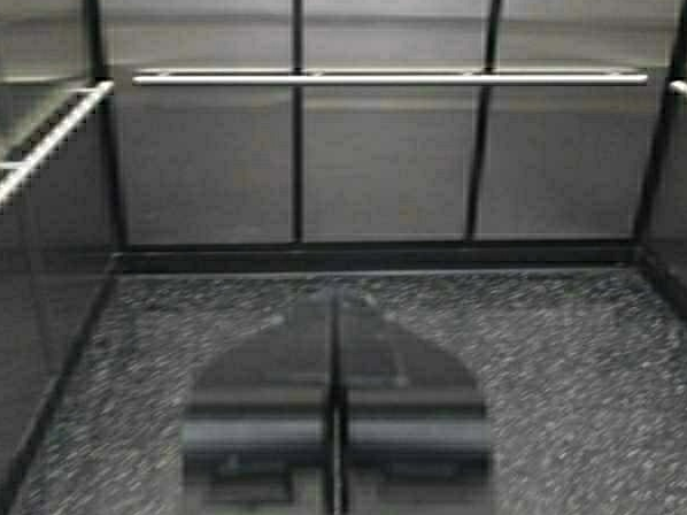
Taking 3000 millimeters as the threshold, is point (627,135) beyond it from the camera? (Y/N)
N

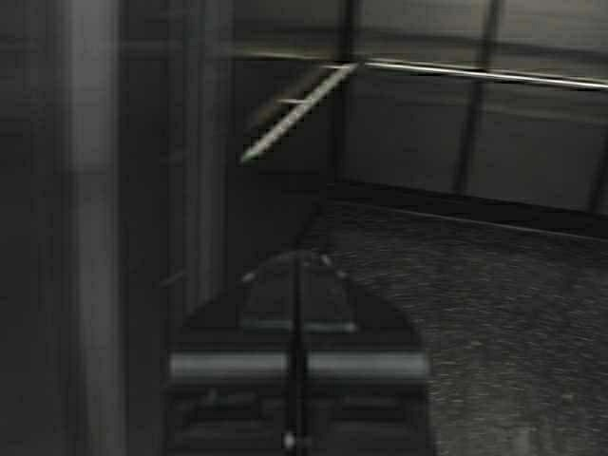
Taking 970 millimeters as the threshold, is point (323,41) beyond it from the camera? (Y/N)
Y

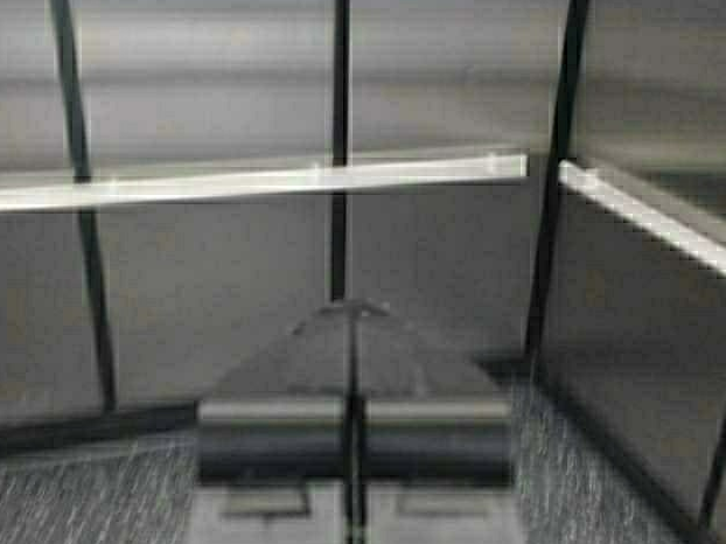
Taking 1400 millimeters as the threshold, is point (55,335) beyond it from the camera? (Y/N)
Y

